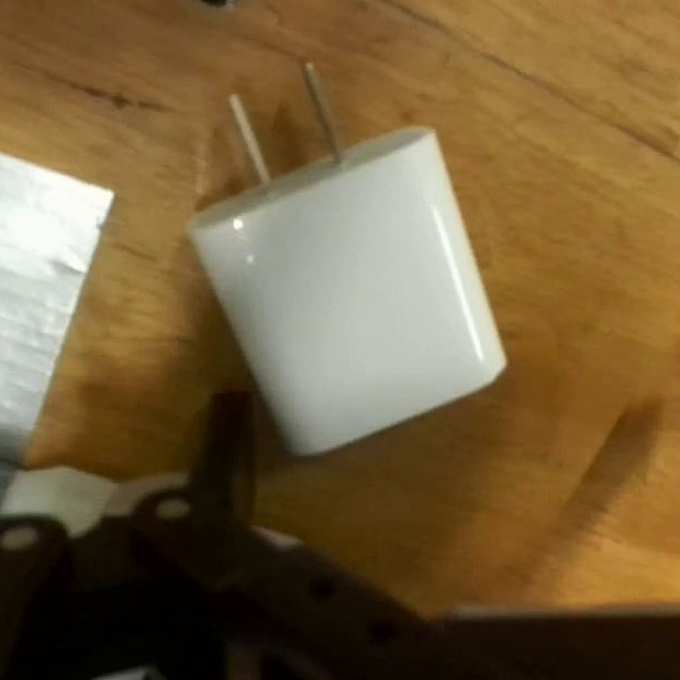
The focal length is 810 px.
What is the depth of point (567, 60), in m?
0.15
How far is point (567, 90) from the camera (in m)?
0.15
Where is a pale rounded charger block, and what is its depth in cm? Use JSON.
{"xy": [332, 248], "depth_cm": 13.2}
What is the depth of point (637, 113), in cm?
15.6
